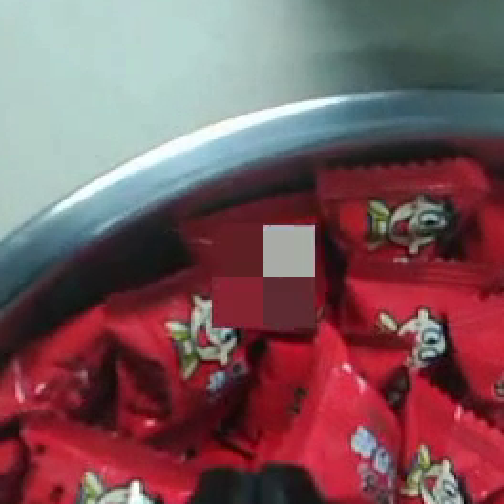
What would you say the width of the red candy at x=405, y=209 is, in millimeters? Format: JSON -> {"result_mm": 26}
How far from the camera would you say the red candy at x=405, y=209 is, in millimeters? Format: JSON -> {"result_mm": 164}
